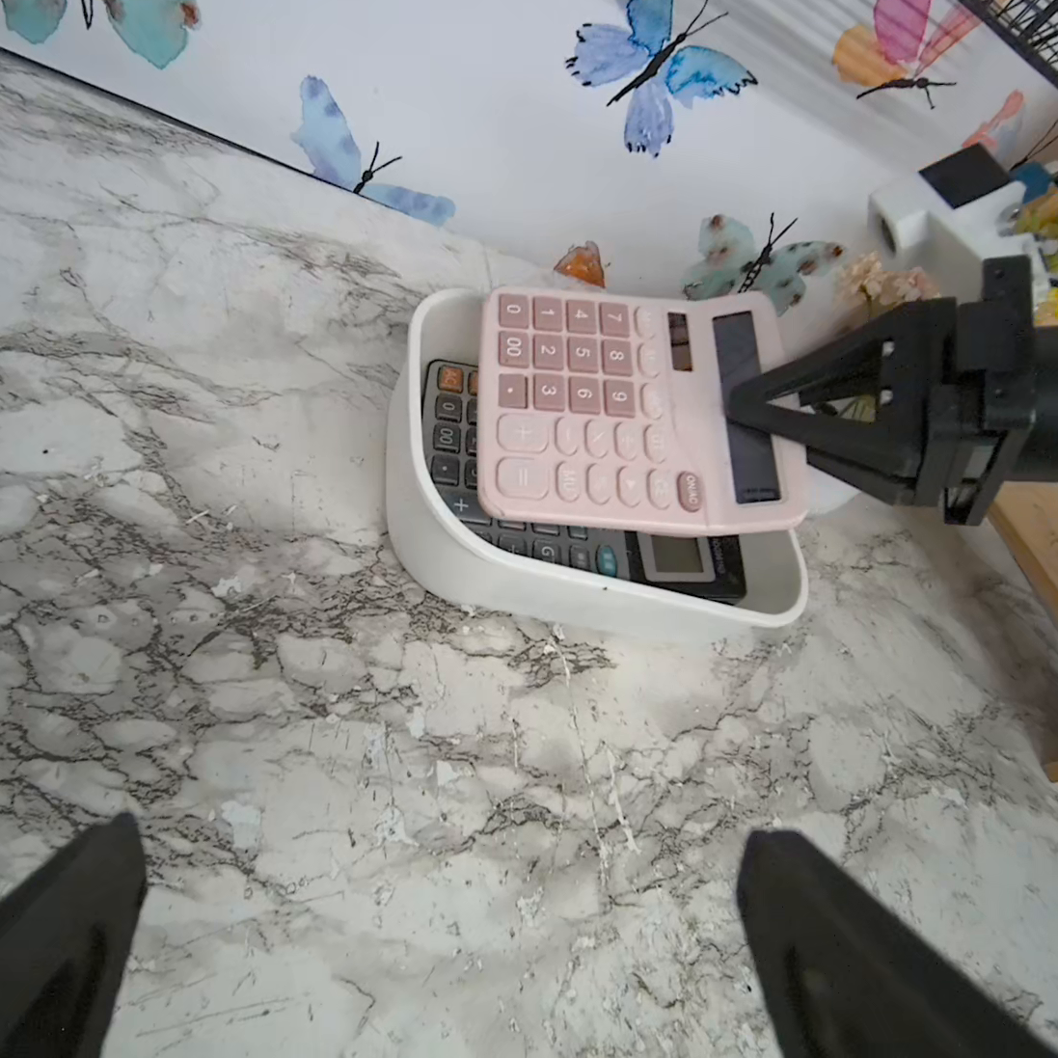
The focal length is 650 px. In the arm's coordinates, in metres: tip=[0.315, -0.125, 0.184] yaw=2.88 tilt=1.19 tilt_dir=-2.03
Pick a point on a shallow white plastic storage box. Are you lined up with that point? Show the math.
Shallow white plastic storage box: pixel (507, 582)
Where the gripper would land, going straight down: (212, 960)
Gap right in the image: about 0.093 m
Gap up in the image: about 0.133 m
Image right, in the arm's axes = (cos(yaw), sin(yaw)) = (cos(2.88), sin(2.88)) = (-0.966, 0.259)
Image up, in the arm's axes = (-sin(yaw), cos(yaw)) = (-0.259, -0.966)
Move = gap right * image right + gap up * image up = 0.093 * (-0.966, 0.259) + 0.133 * (-0.259, -0.966) = (-0.124, -0.104) m
New position = tip + move = (0.315, -0.125) + (-0.124, -0.104) = (0.191, -0.229) m
Length of the move = sqrt((-0.124)^2 + (-0.104)^2) = 0.162 m
Lined up (within 0.02 m)? 0.162 >= 0.02, so no
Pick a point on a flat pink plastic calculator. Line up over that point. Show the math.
Flat pink plastic calculator: pixel (606, 401)
Where the gripper would land, going straight down: (212, 960)
Gap right in the image: about 0.111 m
Gap up in the image: about 0.191 m
Image right, in the arm's axes = (cos(yaw), sin(yaw)) = (cos(2.88), sin(2.88)) = (-0.966, 0.259)
Image up, in the arm's axes = (-sin(yaw), cos(yaw)) = (-0.259, -0.966)
Move = gap right * image right + gap up * image up = 0.111 * (-0.966, 0.259) + 0.191 * (-0.259, -0.966) = (-0.157, -0.156) m
New position = tip + move = (0.315, -0.125) + (-0.157, -0.156) = (0.158, -0.281) m
Length of the move = sqrt((-0.157)^2 + (-0.156)^2) = 0.221 m
Lined up to begin with (within 0.02 m)? 0.221 >= 0.02, so no
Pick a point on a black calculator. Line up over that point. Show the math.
Black calculator: pixel (688, 562)
Where the gripper would land, going straight down: (212, 960)
Gap right in the image: about 0.193 m
Gap up in the image: about 0.161 m
Image right, in the arm's axes = (cos(yaw), sin(yaw)) = (cos(2.88), sin(2.88)) = (-0.966, 0.259)
Image up, in the arm's axes = (-sin(yaw), cos(yaw)) = (-0.259, -0.966)
Move = gap right * image right + gap up * image up = 0.193 * (-0.966, 0.259) + 0.161 * (-0.259, -0.966) = (-0.228, -0.106) m
New position = tip + move = (0.315, -0.125) + (-0.228, -0.106) = (0.087, -0.231) m
Length of the move = sqrt((-0.228)^2 + (-0.106)^2) = 0.251 m
Lined up to begin with (within 0.02 m)? 0.251 >= 0.02, so no
